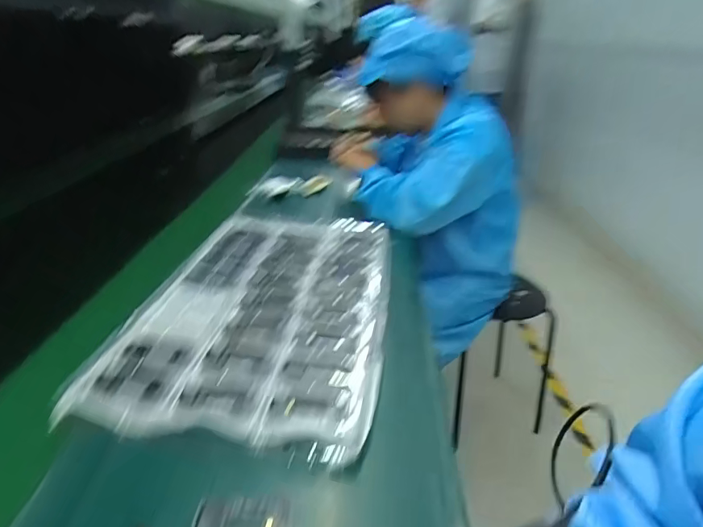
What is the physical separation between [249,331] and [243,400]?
123 millimetres

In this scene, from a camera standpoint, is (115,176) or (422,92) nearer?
(422,92)

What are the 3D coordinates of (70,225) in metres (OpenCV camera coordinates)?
(-1.288, -0.176, 2.148)

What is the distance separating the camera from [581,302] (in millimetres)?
1765

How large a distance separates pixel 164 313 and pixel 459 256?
2.231 ft

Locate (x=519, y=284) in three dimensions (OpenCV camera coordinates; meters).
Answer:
(0.474, 0.060, 1.322)

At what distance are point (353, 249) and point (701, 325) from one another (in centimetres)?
161.1

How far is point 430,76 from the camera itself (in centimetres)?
98.5

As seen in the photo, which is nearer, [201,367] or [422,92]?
[201,367]

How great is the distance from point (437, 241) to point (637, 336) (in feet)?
3.961

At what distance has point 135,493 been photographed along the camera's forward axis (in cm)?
40.1

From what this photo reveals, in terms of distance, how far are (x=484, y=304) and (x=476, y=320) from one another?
0.144 feet

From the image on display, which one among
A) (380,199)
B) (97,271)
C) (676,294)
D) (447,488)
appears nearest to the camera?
(447,488)

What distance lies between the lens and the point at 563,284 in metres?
1.762

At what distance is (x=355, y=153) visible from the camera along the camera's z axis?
110.7 centimetres

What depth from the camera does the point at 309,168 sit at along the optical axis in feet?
4.567

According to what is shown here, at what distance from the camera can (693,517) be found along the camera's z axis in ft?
0.852

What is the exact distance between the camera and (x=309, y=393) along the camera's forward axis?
478 mm

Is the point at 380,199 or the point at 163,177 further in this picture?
the point at 163,177

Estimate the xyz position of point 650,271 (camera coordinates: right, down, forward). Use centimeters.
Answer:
(112.8, 3.2, 176.9)

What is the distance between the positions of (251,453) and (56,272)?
2.230m

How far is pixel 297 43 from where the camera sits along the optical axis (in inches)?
96.27

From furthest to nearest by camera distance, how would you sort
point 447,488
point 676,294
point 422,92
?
point 676,294, point 422,92, point 447,488
